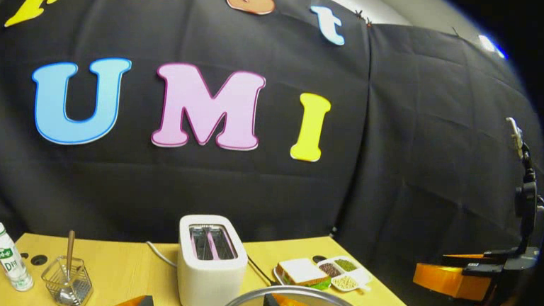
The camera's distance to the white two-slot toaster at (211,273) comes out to 13.0 inches.
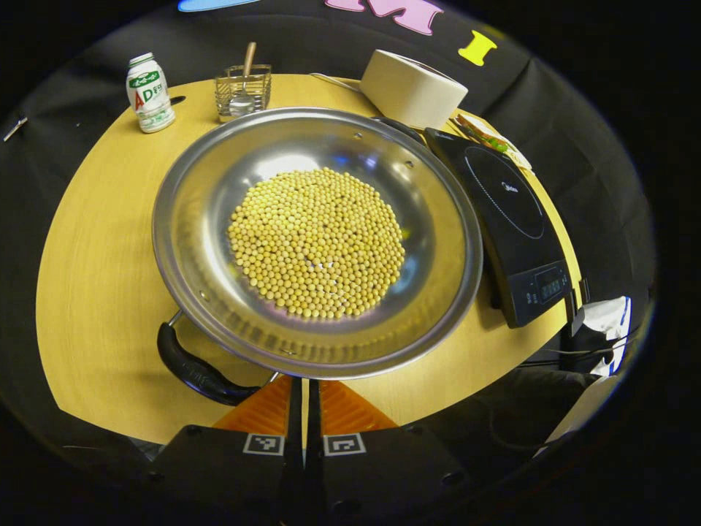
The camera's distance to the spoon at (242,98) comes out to 9.0 inches.
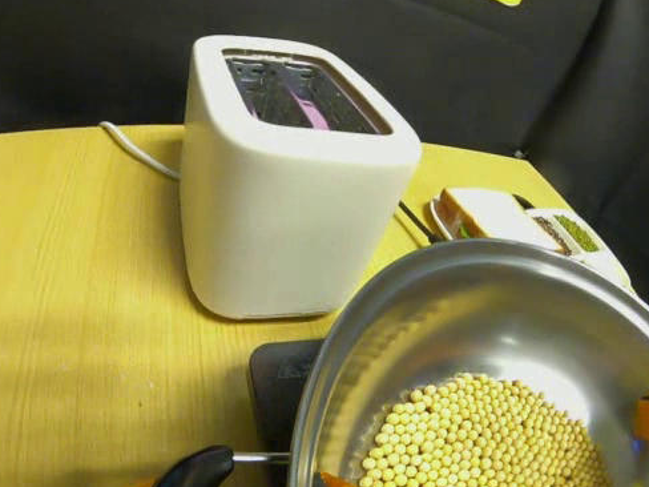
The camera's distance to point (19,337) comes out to 9.5 inches.
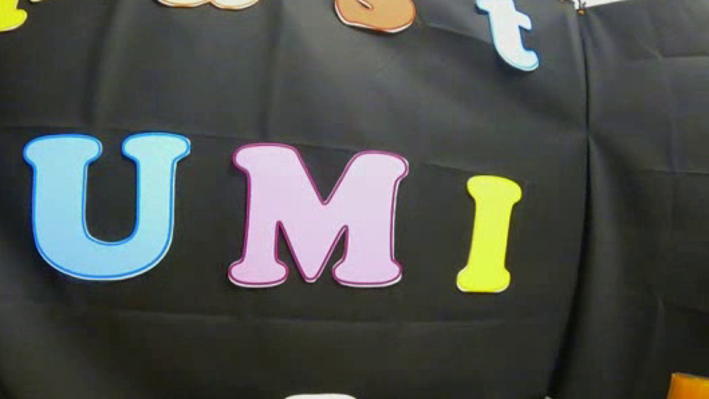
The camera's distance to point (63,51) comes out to 27.5 inches.
